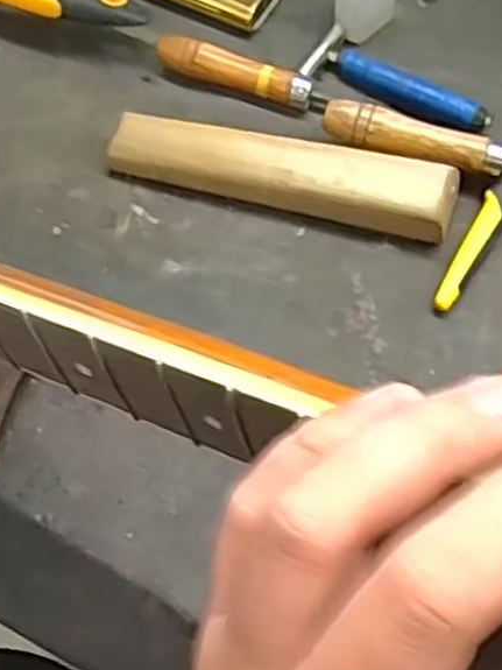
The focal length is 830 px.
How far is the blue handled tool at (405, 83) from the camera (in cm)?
44.4
